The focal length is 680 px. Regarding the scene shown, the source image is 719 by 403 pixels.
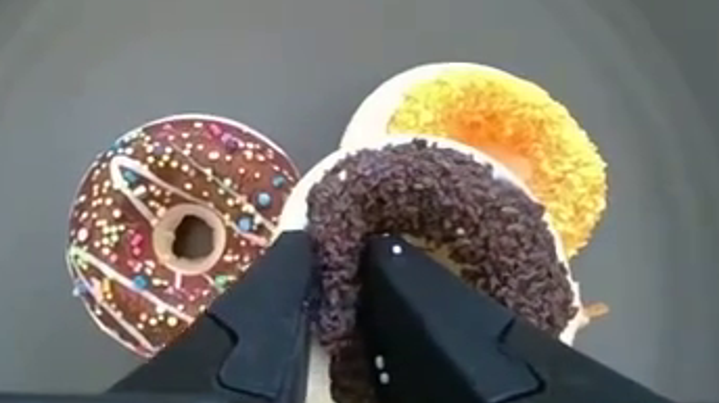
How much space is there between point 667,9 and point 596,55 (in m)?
0.02

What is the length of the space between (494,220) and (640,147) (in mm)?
65

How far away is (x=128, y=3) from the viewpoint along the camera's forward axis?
0.462 ft

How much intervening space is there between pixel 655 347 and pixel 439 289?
85mm

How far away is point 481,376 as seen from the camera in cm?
6.5

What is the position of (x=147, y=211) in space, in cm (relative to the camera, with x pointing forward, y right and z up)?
(12.4, -4.0, -0.2)

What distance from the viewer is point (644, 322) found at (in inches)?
6.01

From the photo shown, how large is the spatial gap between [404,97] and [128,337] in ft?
0.23

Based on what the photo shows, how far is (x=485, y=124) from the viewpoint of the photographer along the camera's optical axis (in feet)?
0.44

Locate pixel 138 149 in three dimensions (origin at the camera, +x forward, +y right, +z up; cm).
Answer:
(12.6, -4.3, 1.0)

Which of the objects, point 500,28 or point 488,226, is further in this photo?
point 500,28

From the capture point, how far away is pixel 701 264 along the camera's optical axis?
0.503 feet

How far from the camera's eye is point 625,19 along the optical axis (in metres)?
0.16

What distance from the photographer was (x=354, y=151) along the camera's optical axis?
112mm

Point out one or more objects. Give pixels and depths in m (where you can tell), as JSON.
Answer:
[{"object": "dark brown mini donut", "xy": [442, 247]}, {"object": "orange mini donut", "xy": [498, 136], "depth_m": 0.133}]

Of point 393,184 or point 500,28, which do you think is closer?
point 393,184

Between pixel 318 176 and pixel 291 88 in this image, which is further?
pixel 291 88

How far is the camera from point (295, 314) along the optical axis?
0.250ft
